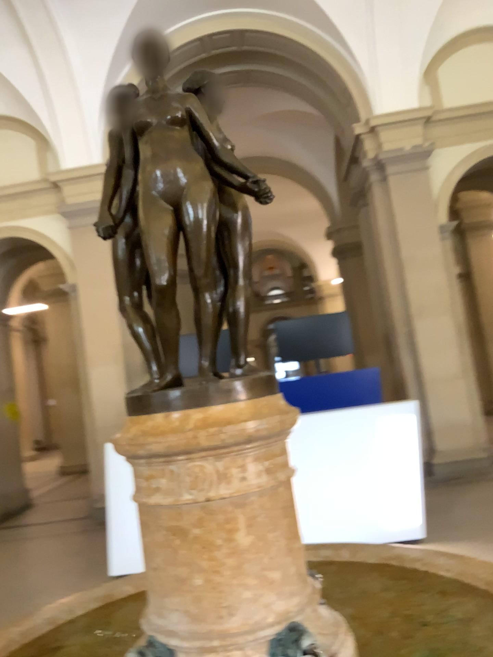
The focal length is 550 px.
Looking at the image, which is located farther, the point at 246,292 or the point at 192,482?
the point at 246,292

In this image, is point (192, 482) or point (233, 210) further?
point (233, 210)

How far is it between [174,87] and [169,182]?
1.14ft

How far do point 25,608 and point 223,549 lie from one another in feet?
3.72

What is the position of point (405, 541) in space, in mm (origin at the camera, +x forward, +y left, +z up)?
(2289, -654, -889)

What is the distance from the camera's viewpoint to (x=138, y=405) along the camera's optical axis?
149 cm

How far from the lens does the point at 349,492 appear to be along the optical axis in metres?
4.70

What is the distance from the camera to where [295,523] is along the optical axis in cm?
151

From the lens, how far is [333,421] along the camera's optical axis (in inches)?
185

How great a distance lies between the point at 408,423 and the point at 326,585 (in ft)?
9.08

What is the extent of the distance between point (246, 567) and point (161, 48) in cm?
137

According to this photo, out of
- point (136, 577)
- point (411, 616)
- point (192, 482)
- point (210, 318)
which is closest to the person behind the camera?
point (192, 482)

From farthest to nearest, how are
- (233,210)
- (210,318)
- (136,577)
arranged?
(136,577)
(233,210)
(210,318)

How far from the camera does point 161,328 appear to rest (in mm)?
1449

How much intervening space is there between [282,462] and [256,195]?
737 millimetres

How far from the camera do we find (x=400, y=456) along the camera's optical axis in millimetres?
4660

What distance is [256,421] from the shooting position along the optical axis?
1383mm

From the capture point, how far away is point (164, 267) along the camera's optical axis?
55.7 inches

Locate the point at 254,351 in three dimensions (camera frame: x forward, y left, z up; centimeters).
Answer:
(166, -2, -8)

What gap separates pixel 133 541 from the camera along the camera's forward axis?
7.34 ft

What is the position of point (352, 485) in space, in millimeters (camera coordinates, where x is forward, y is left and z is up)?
(4703, -886, -1347)

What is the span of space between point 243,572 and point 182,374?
0.52 meters

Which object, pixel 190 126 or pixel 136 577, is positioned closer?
pixel 190 126
